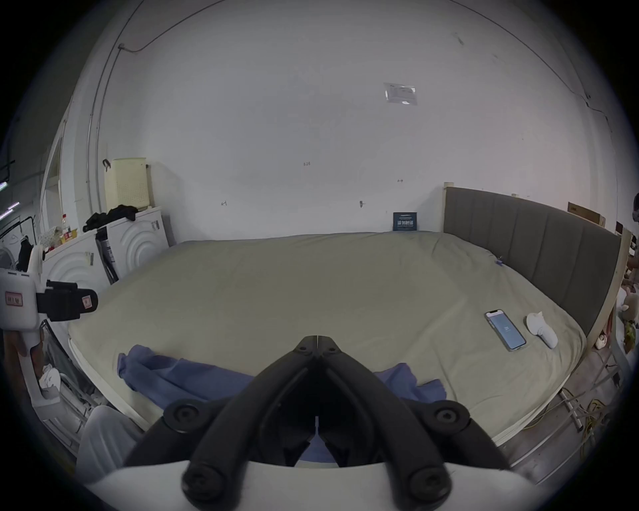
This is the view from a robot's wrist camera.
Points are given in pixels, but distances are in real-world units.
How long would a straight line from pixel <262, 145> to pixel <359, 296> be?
112.2cm
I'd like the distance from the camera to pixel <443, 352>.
Its depth is about 30.5cm.
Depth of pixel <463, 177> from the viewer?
The camera is 103.4cm from pixel <463, 177>.
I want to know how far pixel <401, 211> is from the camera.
Close to 117.5cm.
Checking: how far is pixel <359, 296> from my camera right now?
It's 52.9cm away.
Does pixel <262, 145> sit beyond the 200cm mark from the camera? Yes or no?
no
